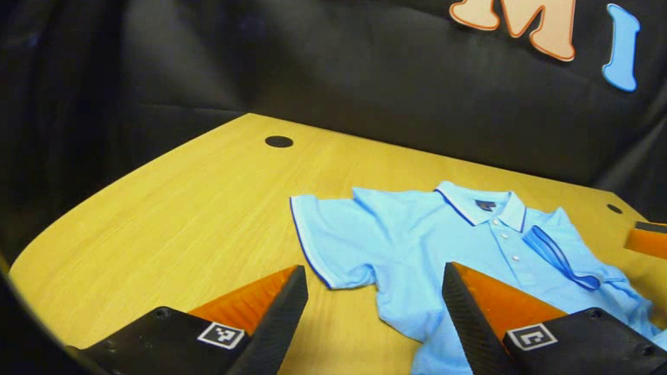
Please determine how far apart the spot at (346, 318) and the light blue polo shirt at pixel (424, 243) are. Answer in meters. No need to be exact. 0.15 meters.
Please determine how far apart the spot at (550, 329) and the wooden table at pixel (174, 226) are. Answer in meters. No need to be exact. 0.31 meters.
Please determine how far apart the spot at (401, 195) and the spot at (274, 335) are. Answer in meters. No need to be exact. 0.33 meters.
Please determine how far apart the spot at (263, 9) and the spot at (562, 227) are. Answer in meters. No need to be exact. 0.75 meters.
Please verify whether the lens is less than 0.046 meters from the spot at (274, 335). No.
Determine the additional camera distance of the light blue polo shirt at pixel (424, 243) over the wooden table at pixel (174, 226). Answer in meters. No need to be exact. 0.05 meters.
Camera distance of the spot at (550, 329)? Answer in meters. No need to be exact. 0.06 meters.
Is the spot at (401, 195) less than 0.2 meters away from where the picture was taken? No.
